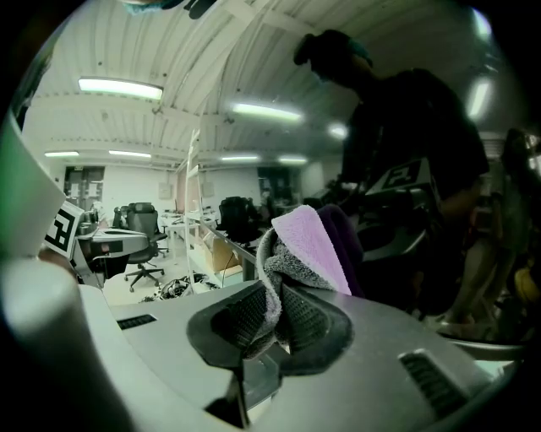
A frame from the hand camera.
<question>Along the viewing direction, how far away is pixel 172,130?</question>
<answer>91.3 in.</answer>
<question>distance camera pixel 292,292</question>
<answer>3.3 in.</answer>
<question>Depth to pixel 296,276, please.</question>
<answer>3.7 in.</answer>
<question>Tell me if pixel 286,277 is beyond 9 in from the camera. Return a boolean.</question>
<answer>False</answer>
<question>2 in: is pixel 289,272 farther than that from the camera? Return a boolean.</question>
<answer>True</answer>
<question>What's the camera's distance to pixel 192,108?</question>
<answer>70.6 in.</answer>
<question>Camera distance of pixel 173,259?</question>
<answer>90.4 in.</answer>
